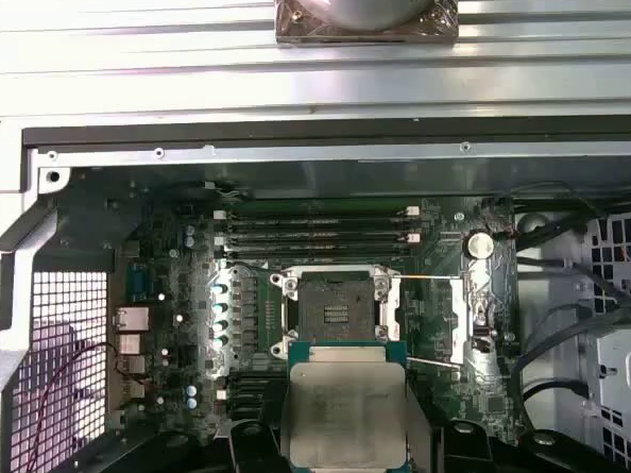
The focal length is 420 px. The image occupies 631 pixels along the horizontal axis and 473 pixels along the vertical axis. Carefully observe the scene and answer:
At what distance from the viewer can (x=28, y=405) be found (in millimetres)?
222

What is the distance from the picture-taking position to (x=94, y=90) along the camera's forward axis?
37.5cm

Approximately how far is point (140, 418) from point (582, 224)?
0.383m

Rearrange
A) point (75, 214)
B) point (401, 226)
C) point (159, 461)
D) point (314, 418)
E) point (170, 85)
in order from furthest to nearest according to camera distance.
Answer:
point (170, 85), point (401, 226), point (75, 214), point (314, 418), point (159, 461)

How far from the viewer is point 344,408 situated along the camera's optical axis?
15.5 cm

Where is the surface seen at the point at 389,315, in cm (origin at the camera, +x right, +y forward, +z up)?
(5.6, 32.2, -6.0)

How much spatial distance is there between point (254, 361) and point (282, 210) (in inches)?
4.73

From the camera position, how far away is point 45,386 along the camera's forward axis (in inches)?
9.24

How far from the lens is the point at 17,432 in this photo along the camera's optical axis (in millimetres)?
215

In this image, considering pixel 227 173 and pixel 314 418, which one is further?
pixel 227 173

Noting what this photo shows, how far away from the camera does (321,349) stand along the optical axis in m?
0.161

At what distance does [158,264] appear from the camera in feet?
1.109

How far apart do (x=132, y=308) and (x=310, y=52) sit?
0.259m

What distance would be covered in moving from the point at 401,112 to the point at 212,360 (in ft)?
0.850

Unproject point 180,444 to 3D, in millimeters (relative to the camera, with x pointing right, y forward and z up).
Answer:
(-33, 104, -51)

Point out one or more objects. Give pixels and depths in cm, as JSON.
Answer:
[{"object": "cpu", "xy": [344, 407], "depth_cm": 15.5}]

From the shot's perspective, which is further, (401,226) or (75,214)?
(401,226)

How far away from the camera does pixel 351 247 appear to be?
0.332 meters
